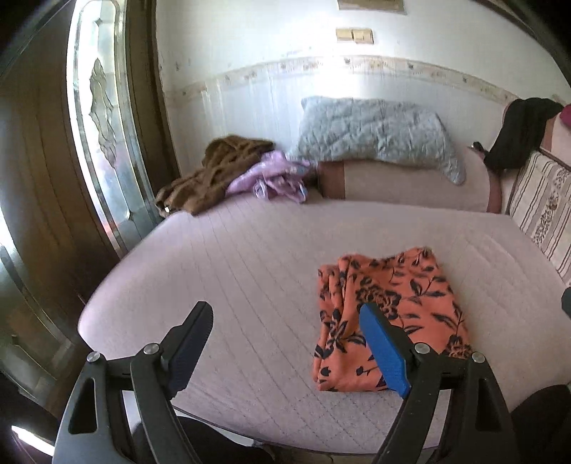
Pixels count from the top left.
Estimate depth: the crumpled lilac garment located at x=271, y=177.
66.2 centimetres.

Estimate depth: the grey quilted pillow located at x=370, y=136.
56.8 centimetres.

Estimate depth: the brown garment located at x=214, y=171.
75.0 centimetres.

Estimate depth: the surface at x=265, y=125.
91.3 centimetres.

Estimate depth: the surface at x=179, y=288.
42.7 centimetres.

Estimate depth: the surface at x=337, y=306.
28.3 centimetres.

